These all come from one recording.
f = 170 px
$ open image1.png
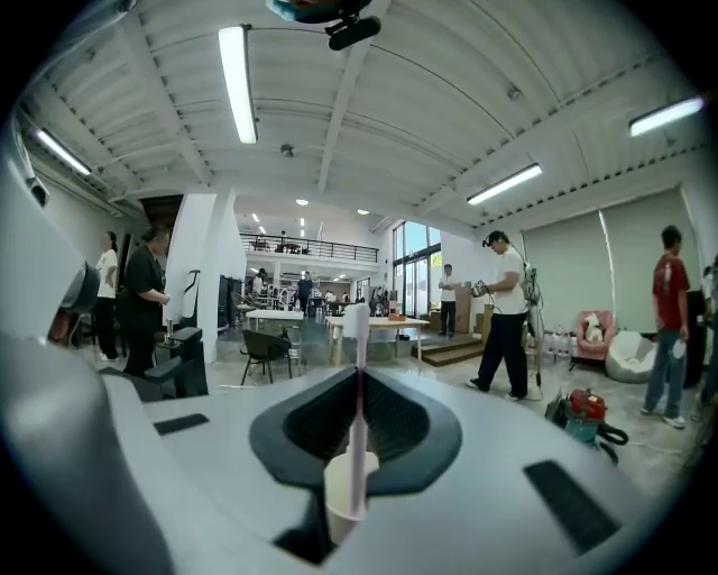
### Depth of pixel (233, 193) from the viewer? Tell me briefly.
Depth: 6.8 feet.

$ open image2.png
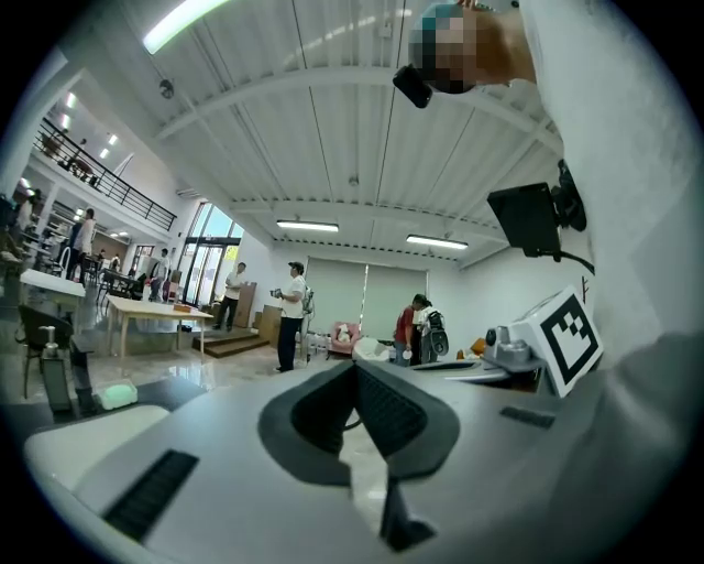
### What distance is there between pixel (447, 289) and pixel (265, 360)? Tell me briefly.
It's about 15.0 feet.

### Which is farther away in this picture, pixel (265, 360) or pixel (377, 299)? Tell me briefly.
The more distant is pixel (377, 299).

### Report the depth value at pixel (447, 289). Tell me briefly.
Close to 13.4 feet.

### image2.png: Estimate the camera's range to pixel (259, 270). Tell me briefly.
I'd estimate 13.9 feet.

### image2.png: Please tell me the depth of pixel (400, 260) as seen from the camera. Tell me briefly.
It's roughly 13.9 feet from the lens.

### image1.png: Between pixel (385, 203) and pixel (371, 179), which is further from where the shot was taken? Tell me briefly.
Pixel (385, 203) is further away.

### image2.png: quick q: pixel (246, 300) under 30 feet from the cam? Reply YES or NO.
YES

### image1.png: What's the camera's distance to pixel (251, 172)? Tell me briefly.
Depth: 6.6 feet.

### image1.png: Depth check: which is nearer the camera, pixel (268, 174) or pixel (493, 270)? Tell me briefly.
Pixel (268, 174), by the look of it.

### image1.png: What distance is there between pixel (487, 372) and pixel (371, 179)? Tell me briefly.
That's roughly 9.6 feet.

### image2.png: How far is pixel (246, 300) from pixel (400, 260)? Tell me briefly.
It's about 13.8 feet.

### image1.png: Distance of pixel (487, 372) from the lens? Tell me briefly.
The depth is 4.7 feet.

